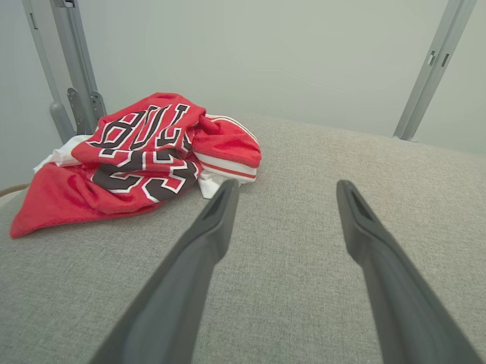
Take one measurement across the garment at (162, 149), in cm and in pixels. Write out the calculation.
Actual size ≈ 19.5 cm
Edge pixels: (33, 180), (247, 130)
Size in the image = √((247 - 33)² + (180 - 130)²) = 220 px
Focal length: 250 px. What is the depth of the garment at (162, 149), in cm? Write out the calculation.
Depth = focal length × actual size / size in the image = 250 × 19.5 / 220 = 22.2 cm
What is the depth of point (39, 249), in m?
0.178
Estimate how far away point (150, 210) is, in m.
0.216
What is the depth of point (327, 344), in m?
0.157
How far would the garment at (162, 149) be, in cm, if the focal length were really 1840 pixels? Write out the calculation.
Depth = focal length × actual size / size in the image = 1840 × 19.5 / 220 = 163.1 cm
